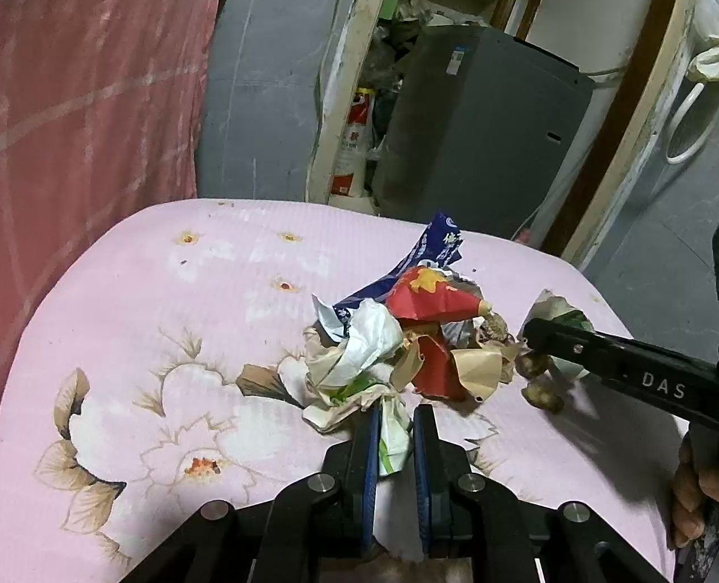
1. the depth at the white-and-green wrapper seen at (393, 439)? Tell me briefly.
The white-and-green wrapper seen at (393, 439) sits about 11.7 cm away.
2. depth of the pink flowered cloth seen at (125, 354)
Tell me briefly.
12.7 cm from the camera.
3. The surface at (515, 106) vs the surface at (489, 497), which is nearer the lens? Tell me briefly.
It's the surface at (489, 497).
4. Estimate depth: the surface at (614, 251). Tell me briefly.
About 79.7 cm from the camera.
5. How far back from the lens is the surface at (648, 463)? Tell me briefly.
13.3 cm.
6. Depth reading at the surface at (448, 281)? Tell me briefly.
Approximately 15.8 cm.
